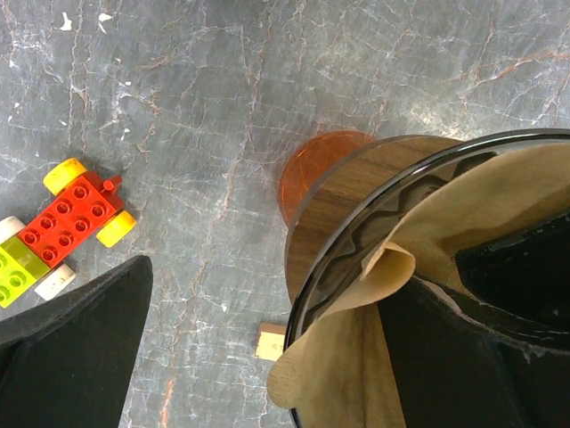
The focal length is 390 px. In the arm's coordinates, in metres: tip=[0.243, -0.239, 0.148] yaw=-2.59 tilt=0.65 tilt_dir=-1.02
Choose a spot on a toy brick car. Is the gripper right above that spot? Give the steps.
Toy brick car: at (30, 249)
Where the gripper would land: (262, 197)
Offset right in the picture ≈ -0.157 m
Offset up in the picture ≈ -0.029 m
Picture right, in the arm's axes = (cos(yaw), sin(yaw)) = (cos(-2.59), sin(-2.59)) = (-0.852, -0.524)
Picture up, in the arm's axes = (-sin(yaw), cos(yaw)) = (0.524, -0.852)
Move = offset right · picture right + offset up · picture up = -0.157 · (-0.852, -0.524) + (-0.029) · (0.524, -0.852) = (0.119, 0.107) m
New position = tip + move = (0.243, -0.239) + (0.119, 0.107) = (0.362, -0.132) m
Length of the move = √(0.119² + 0.107²) = 0.160 m
Lined up (within 0.02 m)? 0.160 ≥ 0.02, so no
